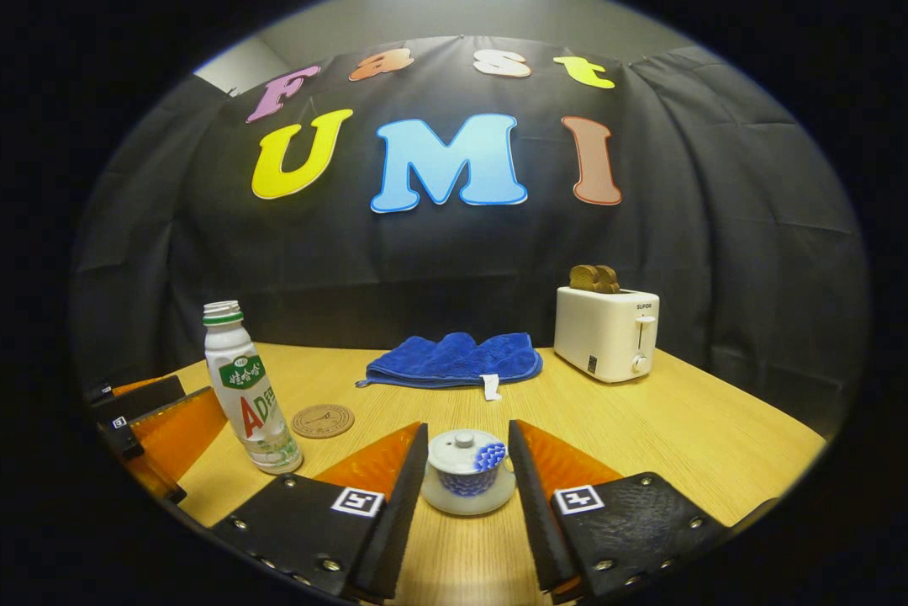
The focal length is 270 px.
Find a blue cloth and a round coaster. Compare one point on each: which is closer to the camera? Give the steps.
Blue cloth: pixel (427, 364), depth: about 44.6 cm
Round coaster: pixel (319, 422), depth: about 29.1 cm
Depths: 29.1 < 44.6
Closer to the camera: round coaster
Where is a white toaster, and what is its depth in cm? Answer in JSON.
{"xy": [606, 322], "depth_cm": 38.1}
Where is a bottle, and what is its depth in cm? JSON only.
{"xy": [240, 384], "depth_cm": 15.4}
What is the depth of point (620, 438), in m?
0.232
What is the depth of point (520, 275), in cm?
61.9
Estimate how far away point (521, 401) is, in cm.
36.3
